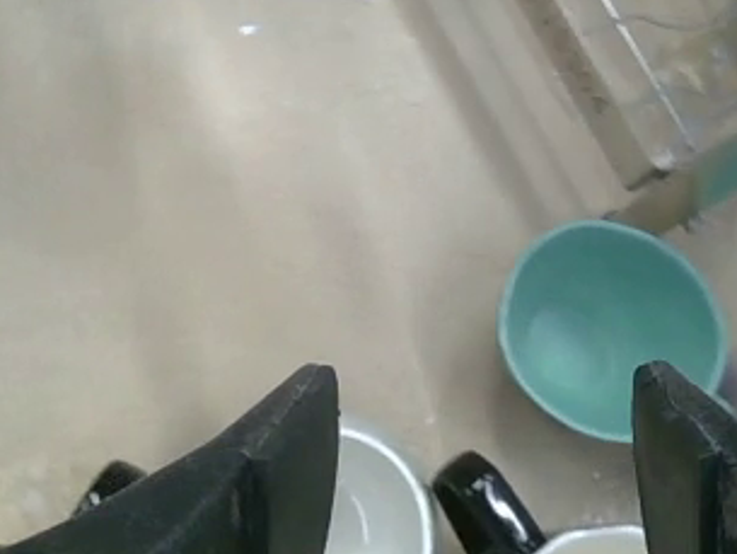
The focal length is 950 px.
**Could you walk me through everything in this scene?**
A pale beige surface fills most of the view, with a teal bowl or cup on the right and white-lined cups with glossy black handles along the bottom. Two dark gripper fingers reach in from the lower edge. In the upper right corner there is part of a rack-like or clear object with a straight, light-coloured edge.

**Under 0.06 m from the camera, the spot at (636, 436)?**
no

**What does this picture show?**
It shows a gripper's two dark fingers above a beige surface holding a teal bowl-like vessel and some white-lined cups with black handles.

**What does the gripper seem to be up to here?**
It seems to be reaching toward the cups, perhaps to pick one up.

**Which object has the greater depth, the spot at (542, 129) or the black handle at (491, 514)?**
the spot at (542, 129)

